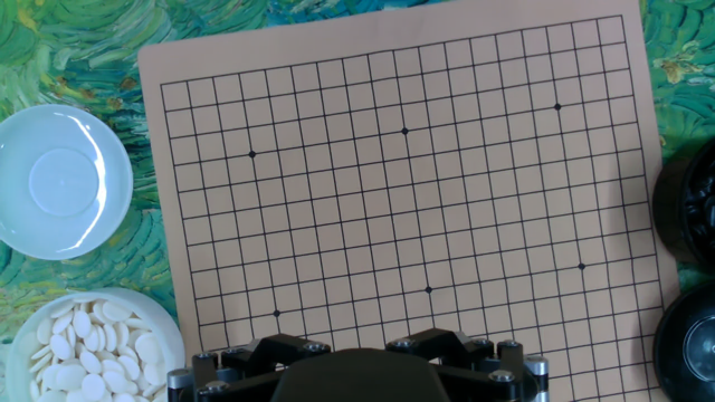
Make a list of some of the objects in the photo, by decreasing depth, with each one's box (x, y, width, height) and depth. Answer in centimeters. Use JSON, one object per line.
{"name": "beige go board", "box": [140, 0, 538, 401], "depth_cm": 44.7}
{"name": "black bowl", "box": [654, 140, 61, 127], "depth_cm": 41.7}
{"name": "white go stone", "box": [118, 356, 23, 25], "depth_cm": 40.5}
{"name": "white go stone", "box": [103, 371, 25, 22], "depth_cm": 40.4}
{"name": "white go stone", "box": [134, 333, 29, 31], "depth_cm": 40.3}
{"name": "white bowl", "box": [6, 288, 179, 114], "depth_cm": 40.2}
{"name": "white go stone", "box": [79, 352, 24, 22], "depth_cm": 40.1}
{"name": "white go stone", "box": [125, 318, 26, 13], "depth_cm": 40.0}
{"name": "white go stone", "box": [103, 325, 14, 27], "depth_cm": 40.0}
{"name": "white go stone", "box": [56, 364, 31, 27], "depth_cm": 39.9}
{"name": "white go stone", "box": [37, 318, 16, 27], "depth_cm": 39.9}
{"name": "white go stone", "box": [50, 300, 25, 18], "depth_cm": 39.8}
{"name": "white go stone", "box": [50, 335, 24, 25], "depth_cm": 39.7}
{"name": "white go stone", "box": [51, 309, 23, 26], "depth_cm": 39.6}
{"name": "white go stone", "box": [103, 302, 29, 20], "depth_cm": 39.6}
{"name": "white go stone", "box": [73, 309, 19, 29], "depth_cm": 39.5}

